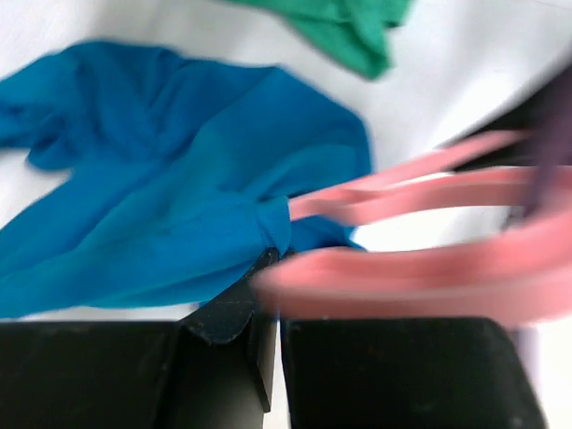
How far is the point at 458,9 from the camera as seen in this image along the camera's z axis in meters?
0.416

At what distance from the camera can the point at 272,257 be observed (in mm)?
138

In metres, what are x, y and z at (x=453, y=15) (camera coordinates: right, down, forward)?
(0.192, -0.229, 0.415)

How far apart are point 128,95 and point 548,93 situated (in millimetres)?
335

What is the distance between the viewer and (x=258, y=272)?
11.3cm

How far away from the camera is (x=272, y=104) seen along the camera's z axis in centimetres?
37.2

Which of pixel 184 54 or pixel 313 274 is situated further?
pixel 184 54

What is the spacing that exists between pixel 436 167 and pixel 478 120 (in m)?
0.282

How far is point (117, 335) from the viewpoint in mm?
33

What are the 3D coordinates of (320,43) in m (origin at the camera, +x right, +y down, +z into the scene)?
(0.037, -0.185, 0.394)

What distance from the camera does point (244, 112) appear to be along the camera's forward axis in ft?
1.197

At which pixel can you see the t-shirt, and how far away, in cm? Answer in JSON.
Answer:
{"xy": [178, 176], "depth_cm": 35.1}

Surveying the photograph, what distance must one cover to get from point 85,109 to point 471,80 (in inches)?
16.14

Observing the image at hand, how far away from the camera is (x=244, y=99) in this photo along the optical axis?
14.45 inches

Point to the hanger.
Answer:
(411,279)

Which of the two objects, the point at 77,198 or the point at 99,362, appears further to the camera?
the point at 77,198

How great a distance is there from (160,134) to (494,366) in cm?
35.6

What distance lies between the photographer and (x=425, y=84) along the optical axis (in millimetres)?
408

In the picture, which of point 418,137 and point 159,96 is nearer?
point 159,96
